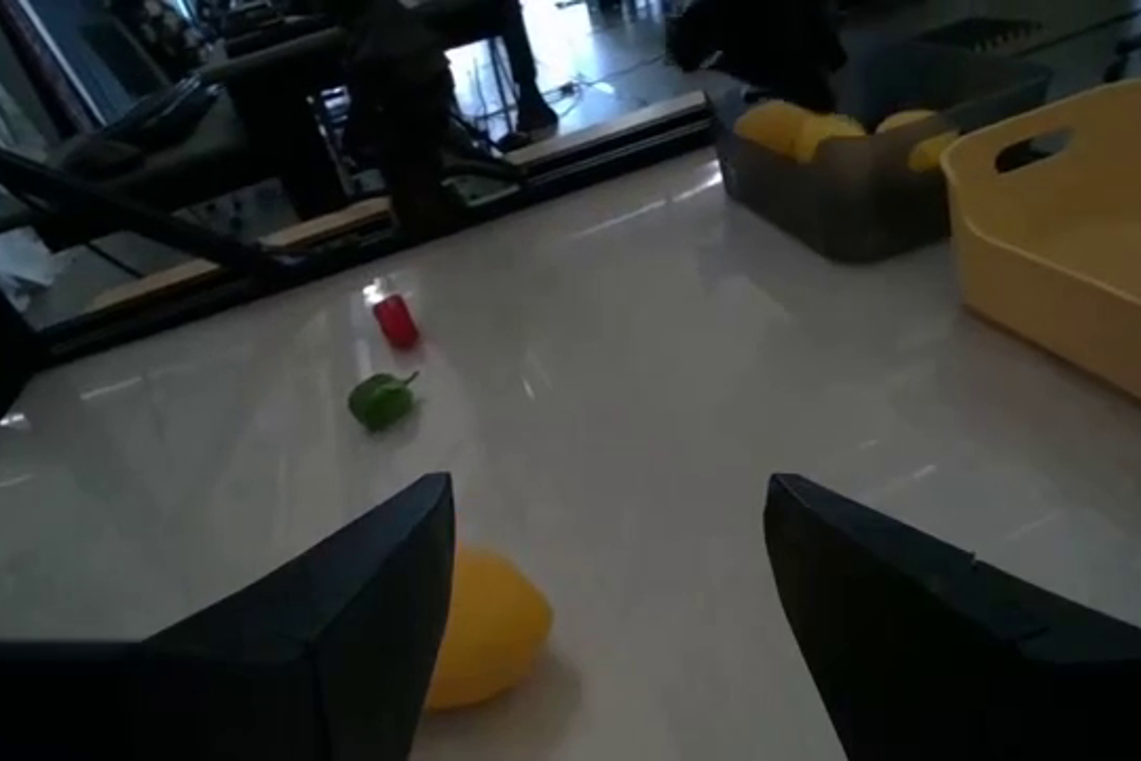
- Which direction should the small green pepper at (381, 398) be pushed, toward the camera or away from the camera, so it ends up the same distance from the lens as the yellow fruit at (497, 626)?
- toward the camera
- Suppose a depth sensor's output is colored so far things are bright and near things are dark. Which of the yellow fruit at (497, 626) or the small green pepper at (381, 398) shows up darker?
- the yellow fruit
